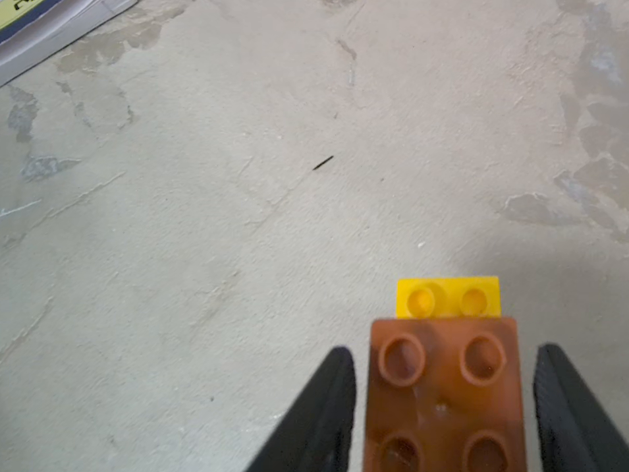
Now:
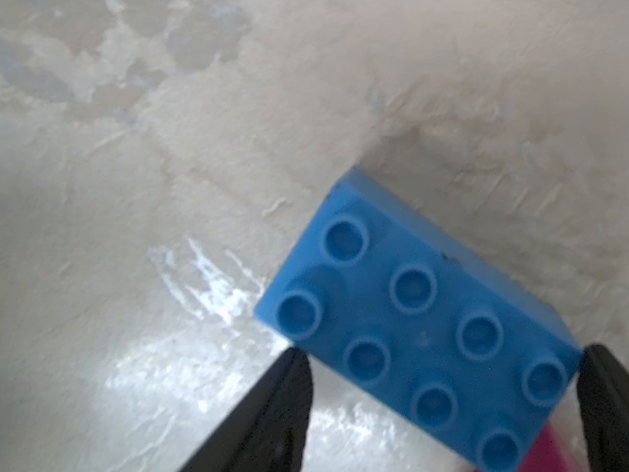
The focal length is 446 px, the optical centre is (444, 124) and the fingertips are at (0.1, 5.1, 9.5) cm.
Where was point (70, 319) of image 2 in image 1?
[597, 351]
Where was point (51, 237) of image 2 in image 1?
[593, 298]
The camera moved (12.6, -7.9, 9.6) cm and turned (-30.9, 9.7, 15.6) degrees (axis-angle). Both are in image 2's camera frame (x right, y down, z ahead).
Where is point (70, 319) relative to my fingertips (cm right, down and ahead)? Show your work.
Match in image 1: (597, 351)
Lens distortion: small
With the camera's turn undone = (597, 351) rotated by (30.9, -9.7, -15.6) degrees = (523, 59)
Parallax in x = 523 - 70 = 453 px
Pixels from centre = 523 - 444 = 79 px
Depth = (focal length * move right - pixels from centre * move ahead) / parallax = (446 * 12.6 - 79 * 9.6) / 453 = (5619.6 - 758.4) / 453 = 4861.2 / 453 = 10.7 cm
Right of the camera ~ -9.0 cm
Down from the camera ~ 4.4 cm
From the fingertips = (right, down, depth) - fingertips = (-9.0, 4.4, 10.7) - (0.1, 5.1, 9.5) = (-9.1, -0.7, 1.2) cm
Between the fingers? no
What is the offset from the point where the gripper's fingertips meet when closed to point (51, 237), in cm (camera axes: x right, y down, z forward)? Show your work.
Match in image 1: (593, 298)
Lens distortion: small
With the camera's turn undone = (593, 298) rotated by (30.9, -9.7, -15.6) degrees = (514, 16)
Parallax in x = 514 - 51 = 463 px
Pixels from centre = 514 - 444 = 70 px
Depth = (focal length * move right - pixels from centre * move ahead) / parallax = (446 * 12.6 - 70 * 9.6) / 463 = (5619.6 - 672) / 463 = 4947.6 / 463 = 10.7 cm
Right of the camera ~ -9.5 cm
Down from the camera ~ 2.5 cm
From the fingertips = (right, down, depth) - fingertips = (-9.5, 2.5, 10.7) - (0.1, 5.1, 9.5) = (-9.6, -2.6, 1.2) cm
Between the fingers? no
